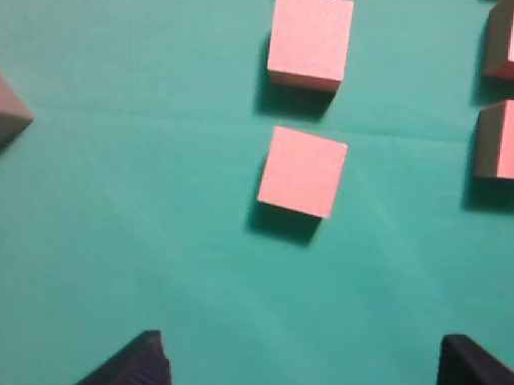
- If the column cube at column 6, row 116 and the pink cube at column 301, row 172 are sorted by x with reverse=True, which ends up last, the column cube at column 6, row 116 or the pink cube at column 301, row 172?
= the column cube
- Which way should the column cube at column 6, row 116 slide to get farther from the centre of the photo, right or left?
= left
